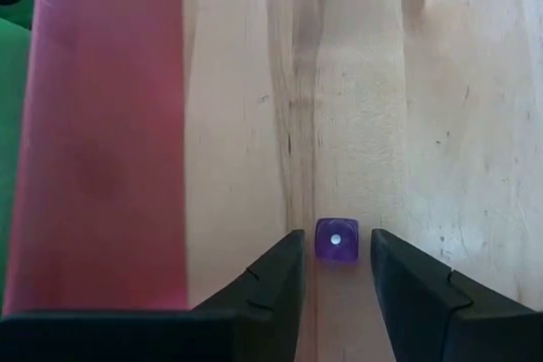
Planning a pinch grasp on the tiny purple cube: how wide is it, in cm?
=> 1.4
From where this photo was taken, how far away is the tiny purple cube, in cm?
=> 10.9
